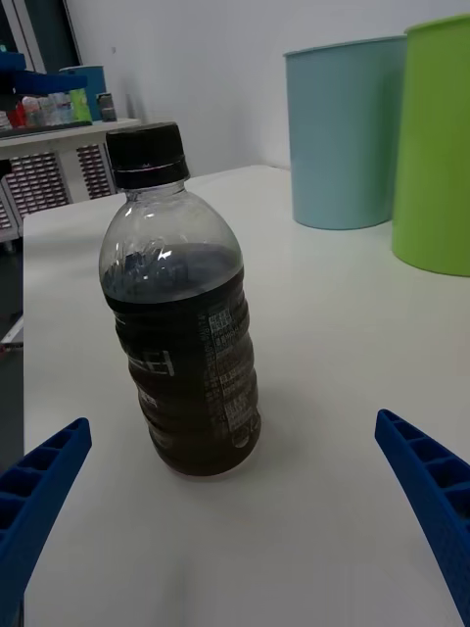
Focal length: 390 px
how wide the PET bottle @ [181, 313] is, in centimetres? Leave out the unit.
6.3
